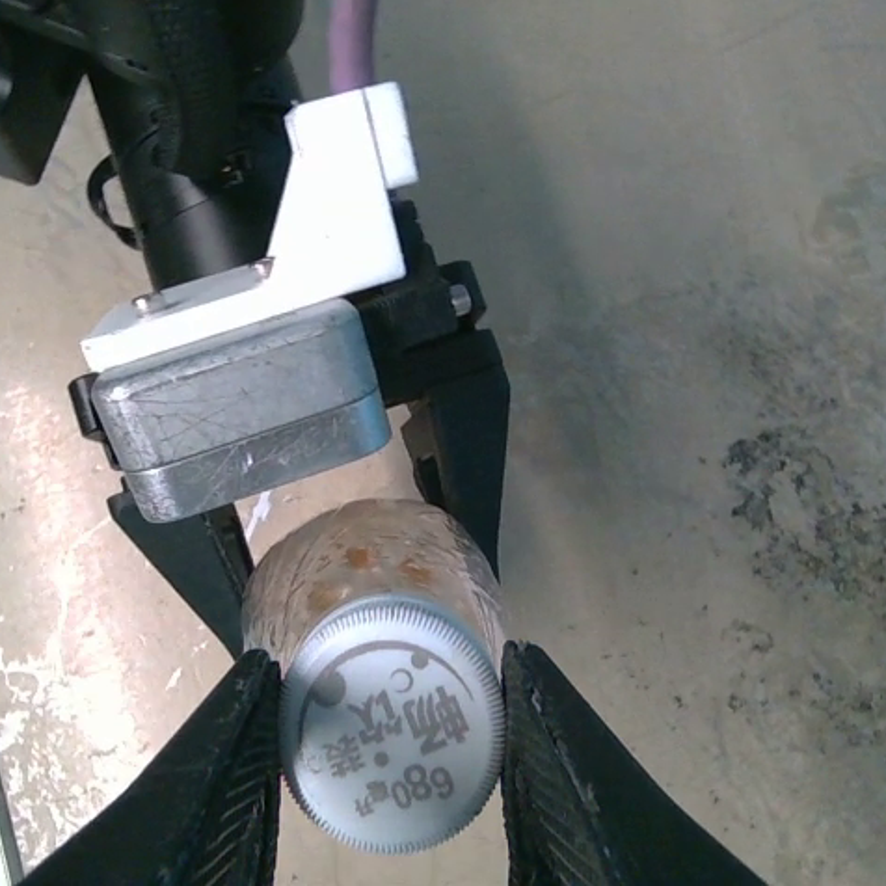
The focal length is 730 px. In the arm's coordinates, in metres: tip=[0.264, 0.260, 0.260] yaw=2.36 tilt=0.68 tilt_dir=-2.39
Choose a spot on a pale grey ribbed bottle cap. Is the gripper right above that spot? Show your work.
Pale grey ribbed bottle cap: at (391, 738)
Going straight down, the gripper lands at: (393, 683)
Offset right in the image ≈ 0.001 m
Offset up in the image ≈ -0.006 m
Image right, in the arm's axes = (cos(yaw), sin(yaw)) = (cos(2.36), sin(2.36)) = (-0.710, 0.704)
Image up, in the arm's axes = (-sin(yaw), cos(yaw)) = (-0.704, -0.710)
Move = offset right × image right + offset up × image up = 0.001 × (-0.710, 0.704) + (-0.006) × (-0.704, -0.710) = (0.004, 0.005) m
Goal = tip + move = (0.264, 0.260) + (0.004, 0.005) = (0.268, 0.265) m
Distance to move = √(0.004² + 0.005²) = 0.006 m
Lined up (within 0.02 m)? 0.006 < 0.02, so yes
